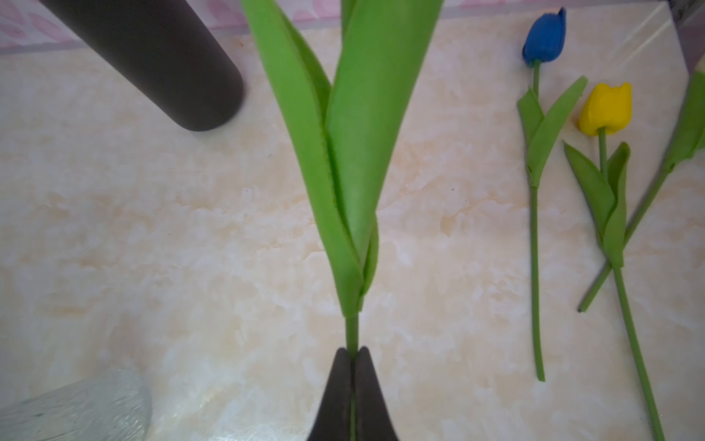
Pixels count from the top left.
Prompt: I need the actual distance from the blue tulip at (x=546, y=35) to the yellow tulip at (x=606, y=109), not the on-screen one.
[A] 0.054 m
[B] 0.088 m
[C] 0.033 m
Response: B

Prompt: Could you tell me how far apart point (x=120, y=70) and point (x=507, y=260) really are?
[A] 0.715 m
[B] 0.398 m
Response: B

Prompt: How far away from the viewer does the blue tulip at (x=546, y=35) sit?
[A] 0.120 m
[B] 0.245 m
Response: B

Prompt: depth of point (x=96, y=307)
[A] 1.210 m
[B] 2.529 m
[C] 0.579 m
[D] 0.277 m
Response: D

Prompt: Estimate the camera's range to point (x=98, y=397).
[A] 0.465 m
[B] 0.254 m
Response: B

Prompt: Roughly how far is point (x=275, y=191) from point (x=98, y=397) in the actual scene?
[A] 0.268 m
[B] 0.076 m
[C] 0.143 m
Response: A

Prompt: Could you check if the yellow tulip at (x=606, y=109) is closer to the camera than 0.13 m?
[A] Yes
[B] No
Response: B

